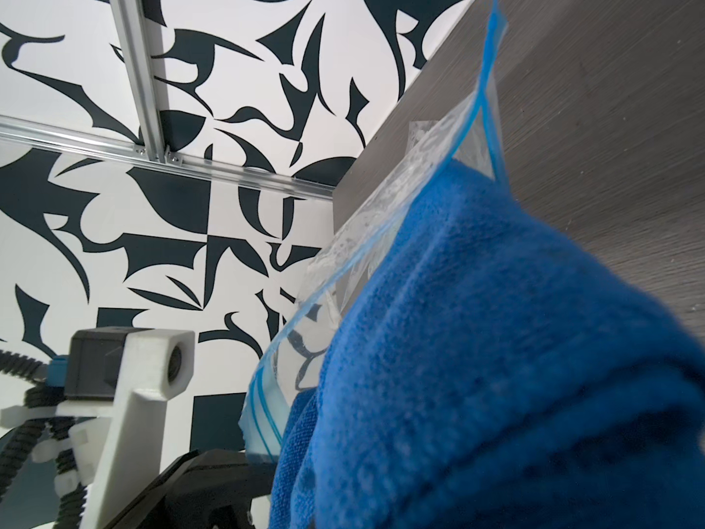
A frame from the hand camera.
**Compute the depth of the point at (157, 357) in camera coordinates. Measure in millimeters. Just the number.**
167

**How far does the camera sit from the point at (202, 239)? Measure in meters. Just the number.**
0.771

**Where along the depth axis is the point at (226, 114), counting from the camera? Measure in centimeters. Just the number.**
66.6

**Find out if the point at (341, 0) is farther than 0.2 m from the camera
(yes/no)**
Yes

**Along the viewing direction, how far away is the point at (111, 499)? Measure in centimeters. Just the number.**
15.8

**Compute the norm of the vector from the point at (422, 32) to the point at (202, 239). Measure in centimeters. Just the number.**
58.9

